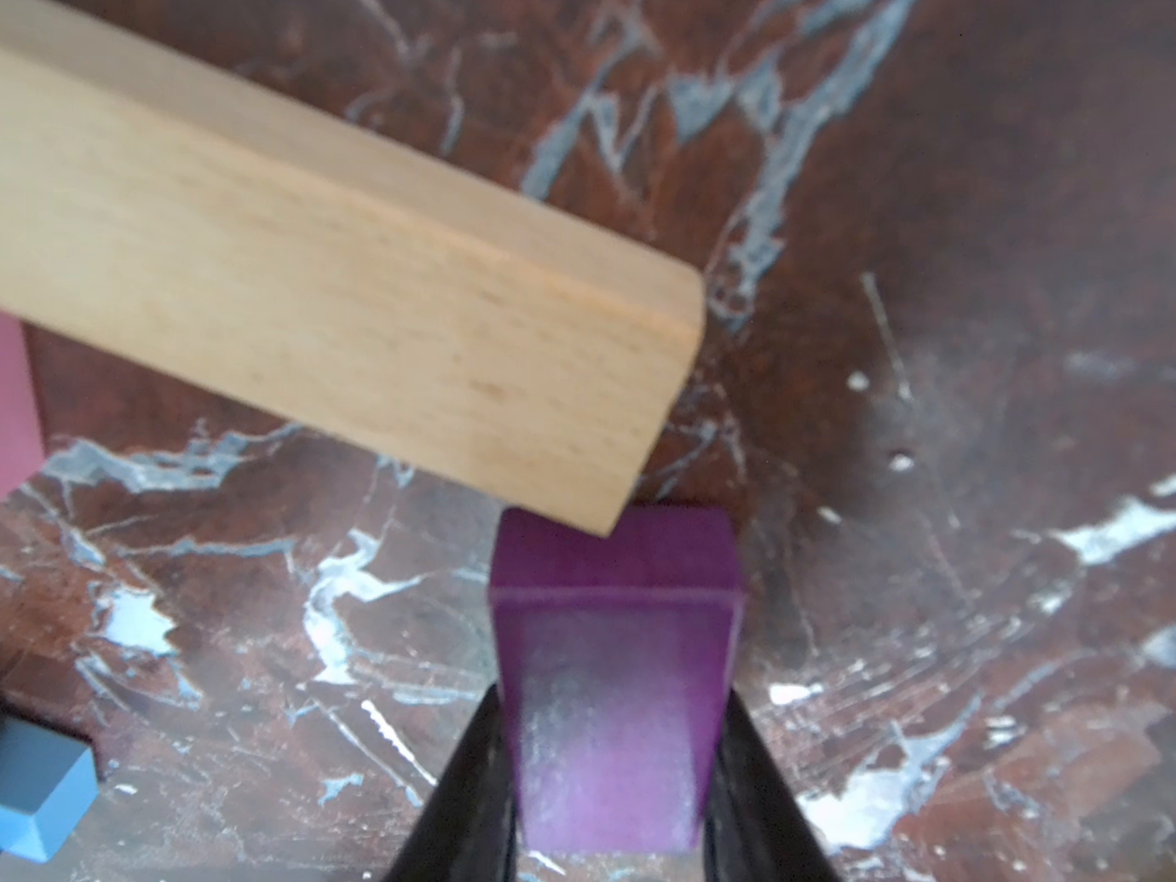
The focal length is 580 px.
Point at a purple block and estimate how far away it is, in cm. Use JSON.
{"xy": [617, 615], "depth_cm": 6.6}
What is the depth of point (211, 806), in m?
0.147
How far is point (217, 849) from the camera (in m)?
0.163
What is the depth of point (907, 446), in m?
0.067
